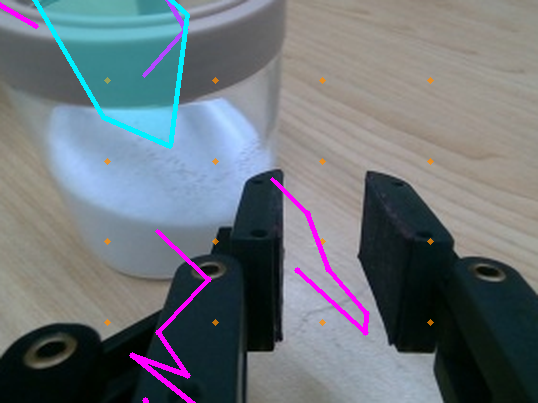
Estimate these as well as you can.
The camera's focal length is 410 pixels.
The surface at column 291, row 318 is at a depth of 141 mm.
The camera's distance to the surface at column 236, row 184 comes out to 130 mm.
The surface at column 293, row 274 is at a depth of 152 mm.
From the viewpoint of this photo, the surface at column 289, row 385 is 127 mm away.
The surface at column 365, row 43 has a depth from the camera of 273 mm.
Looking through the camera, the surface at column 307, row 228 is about 167 mm away.
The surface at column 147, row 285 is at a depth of 148 mm.
